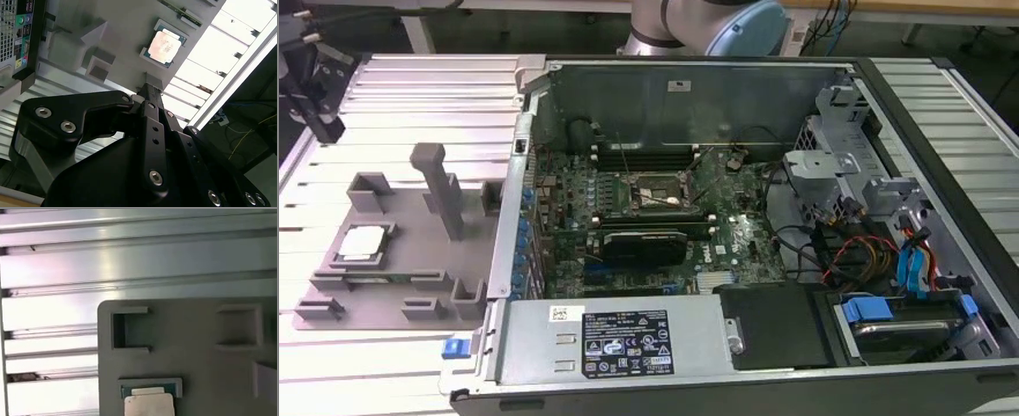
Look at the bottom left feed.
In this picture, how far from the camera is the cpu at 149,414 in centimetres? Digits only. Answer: 29.8
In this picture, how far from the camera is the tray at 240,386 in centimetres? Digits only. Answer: 30.8
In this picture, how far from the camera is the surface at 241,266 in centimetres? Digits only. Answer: 31.9
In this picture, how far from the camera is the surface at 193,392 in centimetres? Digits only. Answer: 31.1
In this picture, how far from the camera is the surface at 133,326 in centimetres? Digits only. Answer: 31.8
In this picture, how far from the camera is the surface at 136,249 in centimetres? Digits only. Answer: 32.6
